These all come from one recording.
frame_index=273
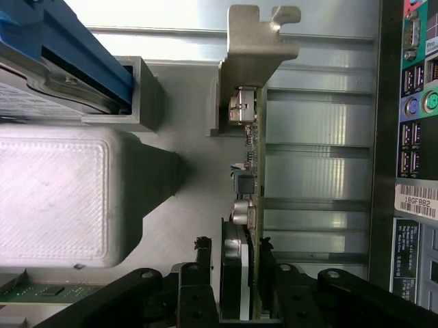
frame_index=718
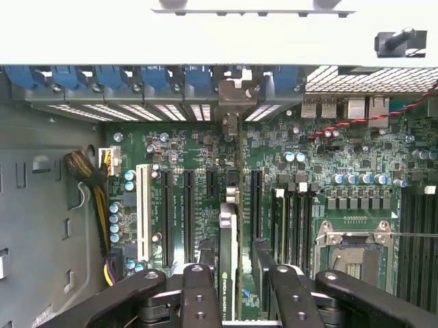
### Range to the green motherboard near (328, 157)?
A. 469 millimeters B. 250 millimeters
B

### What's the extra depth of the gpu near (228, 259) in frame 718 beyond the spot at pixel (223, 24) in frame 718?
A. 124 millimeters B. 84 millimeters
B

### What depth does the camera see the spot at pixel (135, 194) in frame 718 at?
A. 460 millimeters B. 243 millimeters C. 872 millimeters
B

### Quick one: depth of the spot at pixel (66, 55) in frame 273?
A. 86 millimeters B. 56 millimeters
A

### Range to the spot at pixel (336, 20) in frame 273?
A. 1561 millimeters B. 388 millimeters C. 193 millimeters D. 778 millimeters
C

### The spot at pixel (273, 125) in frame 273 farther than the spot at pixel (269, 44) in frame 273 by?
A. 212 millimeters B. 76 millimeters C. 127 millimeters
C

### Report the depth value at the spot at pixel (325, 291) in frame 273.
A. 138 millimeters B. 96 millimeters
B

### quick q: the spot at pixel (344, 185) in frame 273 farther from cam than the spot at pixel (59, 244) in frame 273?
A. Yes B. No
A

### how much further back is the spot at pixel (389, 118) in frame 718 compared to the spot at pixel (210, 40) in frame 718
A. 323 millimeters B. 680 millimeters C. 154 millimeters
C

